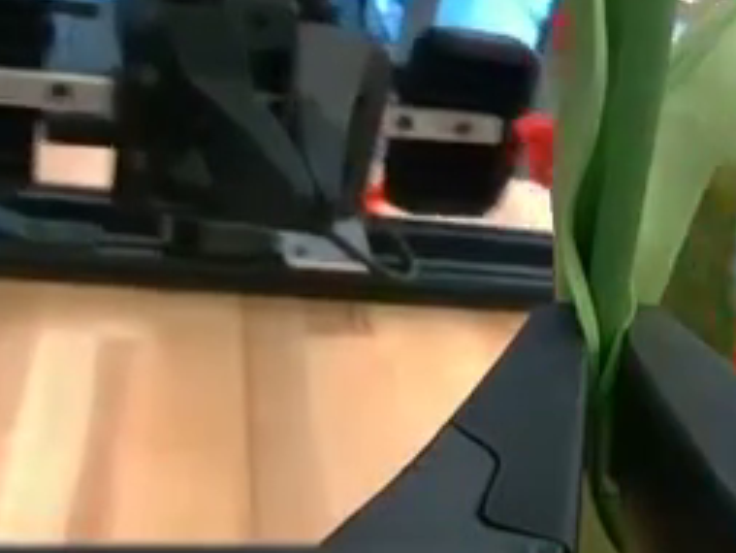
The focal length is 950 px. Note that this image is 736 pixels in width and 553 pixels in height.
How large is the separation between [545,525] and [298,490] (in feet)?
1.255

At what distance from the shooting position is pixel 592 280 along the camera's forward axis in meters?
0.101

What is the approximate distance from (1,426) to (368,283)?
0.205m

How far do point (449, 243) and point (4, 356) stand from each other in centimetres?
26.3

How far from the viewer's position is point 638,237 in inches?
4.16

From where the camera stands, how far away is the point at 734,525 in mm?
64

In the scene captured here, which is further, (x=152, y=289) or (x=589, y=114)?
(x=152, y=289)

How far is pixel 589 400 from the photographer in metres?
0.087

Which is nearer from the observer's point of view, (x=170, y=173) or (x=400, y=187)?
(x=170, y=173)

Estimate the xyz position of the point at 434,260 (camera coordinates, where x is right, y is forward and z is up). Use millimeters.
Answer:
(43, 589, 10)

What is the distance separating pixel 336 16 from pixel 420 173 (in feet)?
0.191

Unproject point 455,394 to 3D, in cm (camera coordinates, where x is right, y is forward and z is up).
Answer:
(4.8, 50.8, -6.2)

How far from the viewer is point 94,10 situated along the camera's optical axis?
25.6 cm

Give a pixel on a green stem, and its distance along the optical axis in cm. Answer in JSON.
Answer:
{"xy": [661, 1], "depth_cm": 9.7}

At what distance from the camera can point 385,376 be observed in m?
0.510

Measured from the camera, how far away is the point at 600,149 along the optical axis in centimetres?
10.3

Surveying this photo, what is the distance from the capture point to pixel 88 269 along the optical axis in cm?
53.0

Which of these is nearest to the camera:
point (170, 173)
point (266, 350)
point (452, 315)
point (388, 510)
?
point (388, 510)
